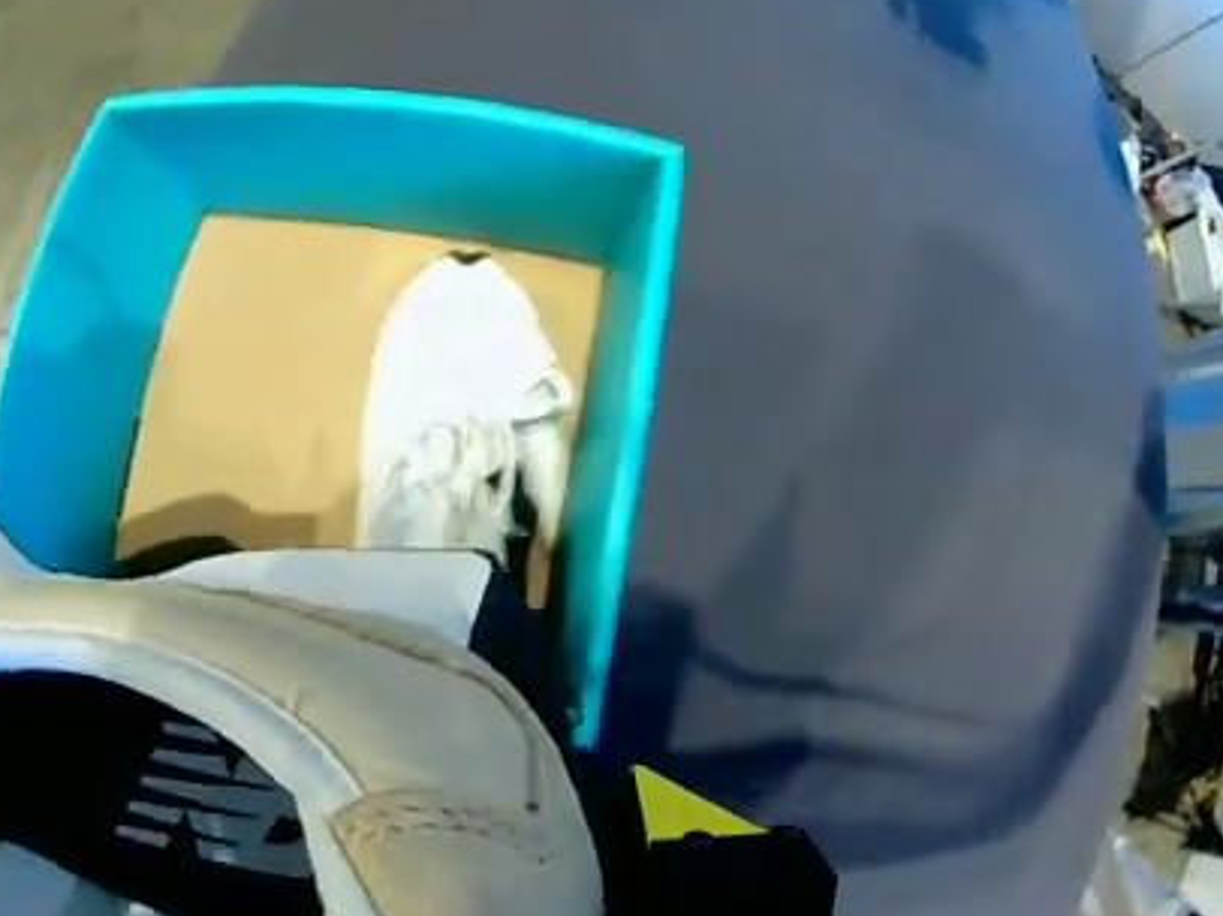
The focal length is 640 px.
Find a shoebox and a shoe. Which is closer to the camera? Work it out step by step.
Shoebox: pixel (236, 239), depth ≈ 34.0 cm
Shoe: pixel (471, 393), depth ≈ 28.4 cm
Depths: 28.4 < 34.0
Closer to the camera: shoe
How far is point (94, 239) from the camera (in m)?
0.234
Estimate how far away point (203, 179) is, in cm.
28.9
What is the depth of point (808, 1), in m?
0.421
